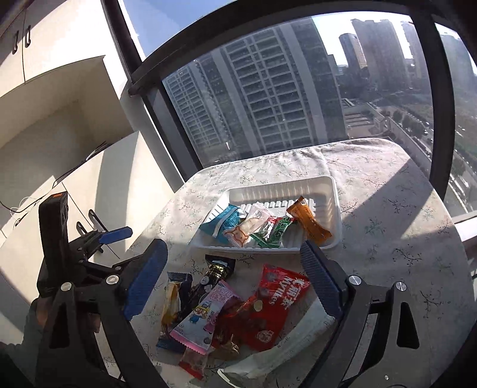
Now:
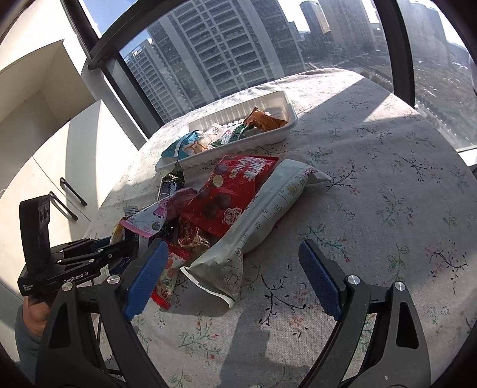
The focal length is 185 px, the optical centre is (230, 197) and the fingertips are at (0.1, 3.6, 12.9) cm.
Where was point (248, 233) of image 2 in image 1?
[275, 365]
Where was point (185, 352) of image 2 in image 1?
out of view
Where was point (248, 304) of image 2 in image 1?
out of view
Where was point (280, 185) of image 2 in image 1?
[310, 329]
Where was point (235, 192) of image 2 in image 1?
[271, 318]
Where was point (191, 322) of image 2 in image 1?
out of view
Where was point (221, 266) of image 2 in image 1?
[250, 379]
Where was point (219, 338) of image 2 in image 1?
out of view
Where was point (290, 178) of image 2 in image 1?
[319, 323]
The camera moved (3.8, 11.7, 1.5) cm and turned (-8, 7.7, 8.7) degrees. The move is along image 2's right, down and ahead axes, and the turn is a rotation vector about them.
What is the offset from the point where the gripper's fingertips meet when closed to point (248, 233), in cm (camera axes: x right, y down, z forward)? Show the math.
Same point in image 1: (275, 365)
Lens distortion: too large to triangulate
Depth by eye ~ 14.4 cm
Right of the camera = (x - centre x) * depth / focal length = (248 - 230) * 14.4 / 185 = 1.4 cm
Down from the camera = (y - centre y) * depth / focal length = (233 - 197) * 14.4 / 185 = 2.8 cm
Offset = (right, down, depth) - fingertips = (1.4, 2.8, 14.4) - (0.1, 3.6, 12.9) = (1.3, -0.8, 1.5) cm
If I closed now, would that point be between the fingertips? no
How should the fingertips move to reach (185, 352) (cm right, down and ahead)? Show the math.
Same point in image 1: out of view, so can't triangulate
Depth by eye ~ 12.3 cm
Right of the camera ~ -4.1 cm
Down from the camera ~ 14.3 cm
Offset = (right, down, depth) - fingertips = (-4.1, 14.3, 12.3) - (0.1, 3.6, 12.9) = (-4.2, 10.7, -0.6) cm
If I closed now, would that point be between the fingertips? no
